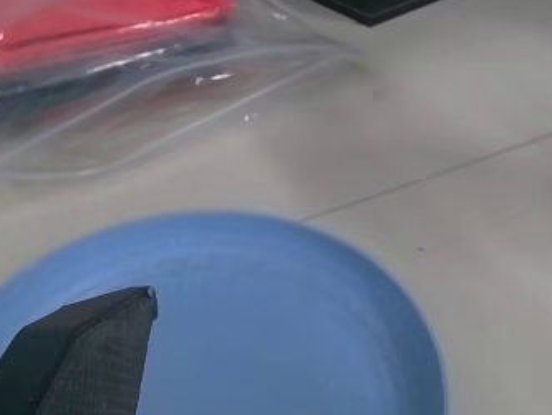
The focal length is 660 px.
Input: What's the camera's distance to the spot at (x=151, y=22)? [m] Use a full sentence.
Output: The depth of the spot at (x=151, y=22) is 0.417 m.
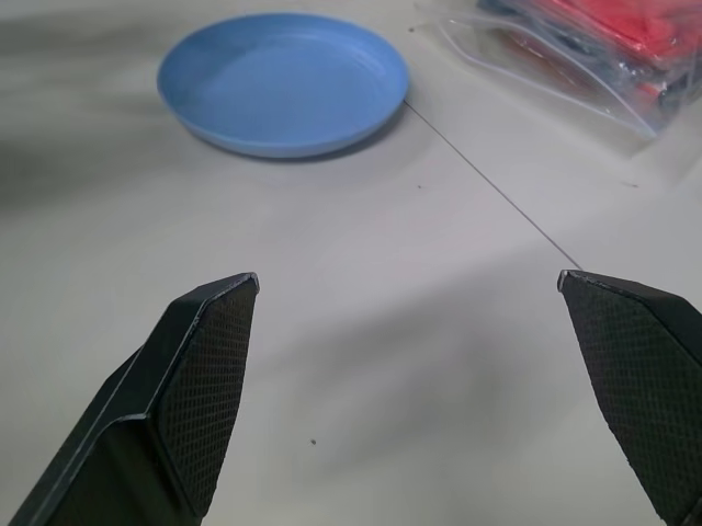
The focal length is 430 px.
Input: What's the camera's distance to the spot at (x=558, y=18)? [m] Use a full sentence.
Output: The depth of the spot at (x=558, y=18) is 0.366 m.
